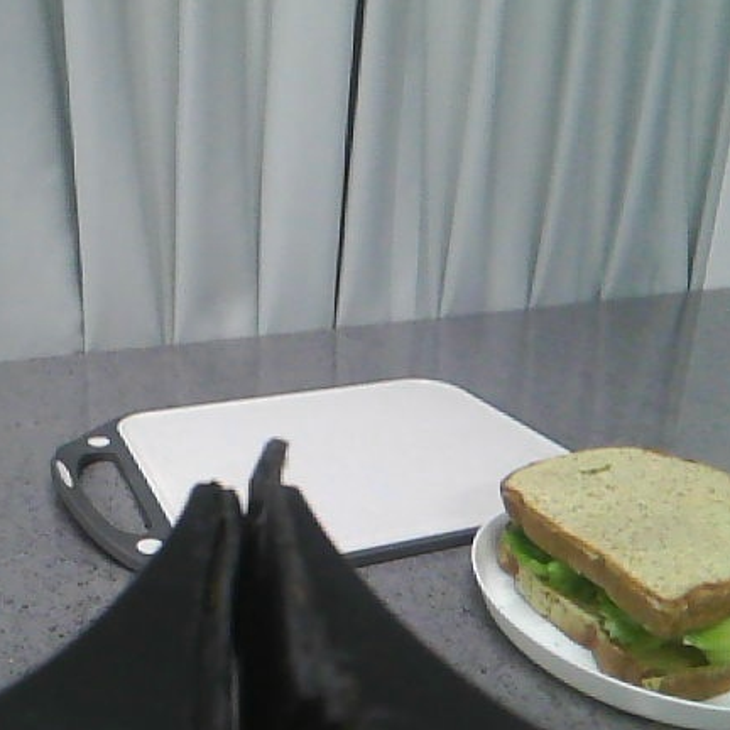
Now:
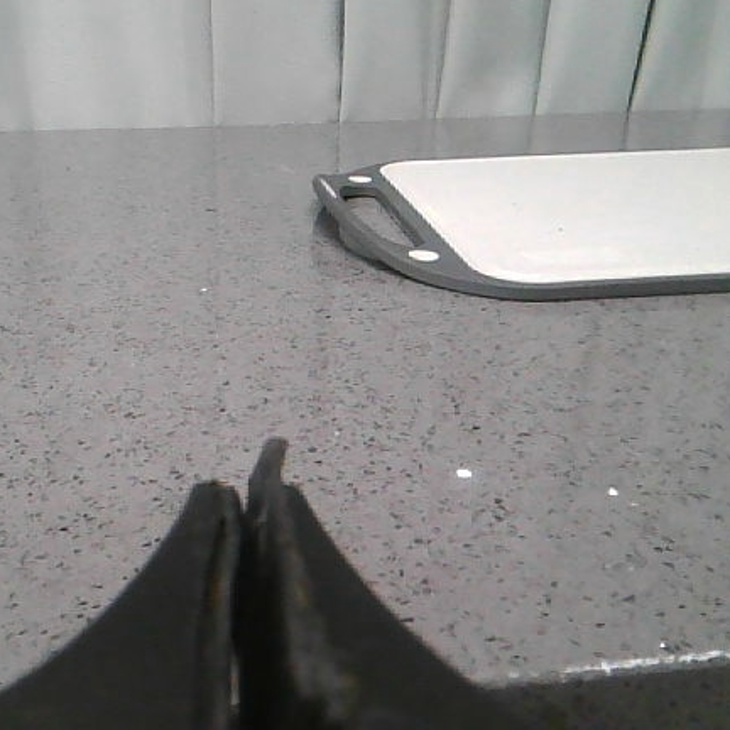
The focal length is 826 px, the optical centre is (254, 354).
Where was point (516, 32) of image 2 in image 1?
[235, 269]
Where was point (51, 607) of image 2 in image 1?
out of view
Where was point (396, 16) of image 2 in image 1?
[129, 262]
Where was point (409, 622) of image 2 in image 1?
out of view
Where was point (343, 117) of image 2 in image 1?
[88, 346]
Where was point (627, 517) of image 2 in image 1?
out of view
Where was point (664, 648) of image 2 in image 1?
out of view
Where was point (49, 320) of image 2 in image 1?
out of view
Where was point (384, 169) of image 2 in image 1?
[121, 426]
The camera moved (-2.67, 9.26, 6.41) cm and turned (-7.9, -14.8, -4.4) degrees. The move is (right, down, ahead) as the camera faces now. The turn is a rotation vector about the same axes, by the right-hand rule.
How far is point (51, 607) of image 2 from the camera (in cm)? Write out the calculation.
Match in image 1: out of view, so can't triangulate
Depth by eye: about 21.1 cm
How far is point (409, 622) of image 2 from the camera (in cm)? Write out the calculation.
Match in image 1: out of view, so can't triangulate
Depth by eye: about 20.4 cm
